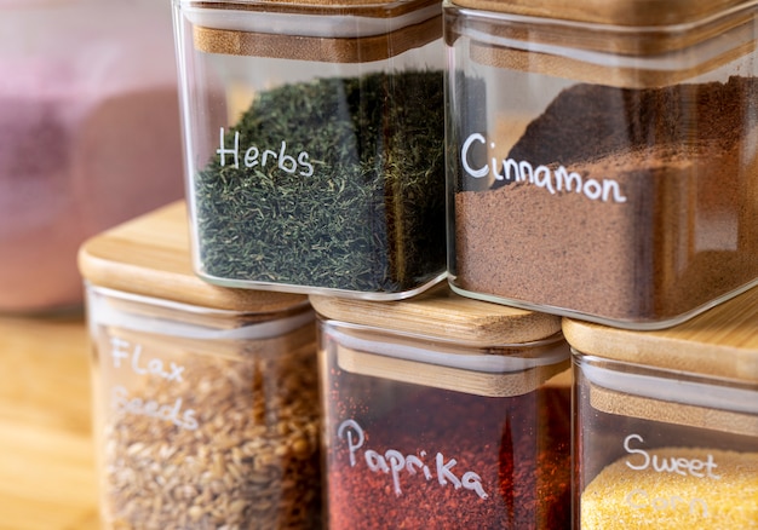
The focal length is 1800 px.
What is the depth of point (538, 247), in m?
0.56
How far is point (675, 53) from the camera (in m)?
0.53
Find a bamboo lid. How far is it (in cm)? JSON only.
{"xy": [443, 317], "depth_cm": 57.9}
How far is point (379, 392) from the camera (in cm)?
60.9
